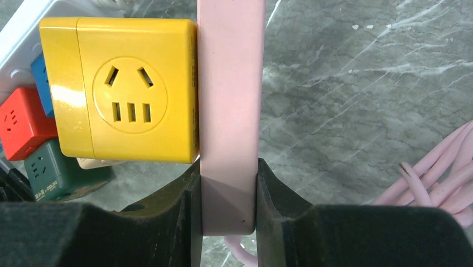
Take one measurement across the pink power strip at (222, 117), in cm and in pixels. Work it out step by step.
Physical span ≈ 2.6 cm
Edges: (199, 117), (259, 117)
Apparent span = 259 - 199 = 60 px
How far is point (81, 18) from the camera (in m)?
0.092
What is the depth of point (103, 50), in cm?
9.2
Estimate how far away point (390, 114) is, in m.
0.192
